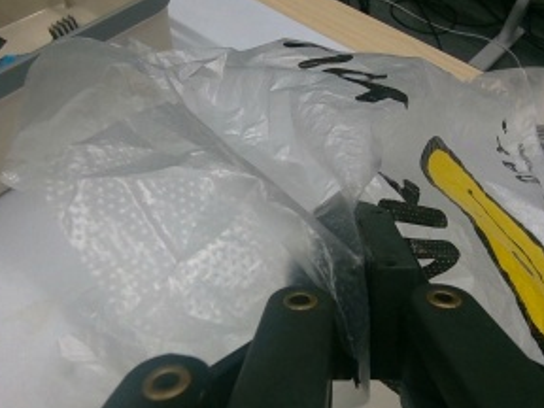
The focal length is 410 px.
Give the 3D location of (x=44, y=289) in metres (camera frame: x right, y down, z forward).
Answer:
(-0.143, 0.055, 0.271)

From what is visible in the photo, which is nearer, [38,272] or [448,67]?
[38,272]

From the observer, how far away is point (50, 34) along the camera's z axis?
41.6cm

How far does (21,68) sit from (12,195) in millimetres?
97

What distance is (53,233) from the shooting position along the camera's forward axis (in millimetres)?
295

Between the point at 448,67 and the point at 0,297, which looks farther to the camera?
the point at 448,67

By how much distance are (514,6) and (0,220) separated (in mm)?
1636

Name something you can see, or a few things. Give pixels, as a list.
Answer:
- clear plastic bag [195,191]

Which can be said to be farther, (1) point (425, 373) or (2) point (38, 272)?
(2) point (38, 272)

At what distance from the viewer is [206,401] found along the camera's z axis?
56mm

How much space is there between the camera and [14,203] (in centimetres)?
30.8

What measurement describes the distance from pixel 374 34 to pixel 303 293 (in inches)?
17.28

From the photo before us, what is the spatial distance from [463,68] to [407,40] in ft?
0.233

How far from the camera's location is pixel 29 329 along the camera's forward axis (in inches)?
10.10

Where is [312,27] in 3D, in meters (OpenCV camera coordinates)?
(0.046, -0.194, 0.451)

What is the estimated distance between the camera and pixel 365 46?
43.2cm

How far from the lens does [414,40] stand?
0.445 metres

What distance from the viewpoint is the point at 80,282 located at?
27.4 cm
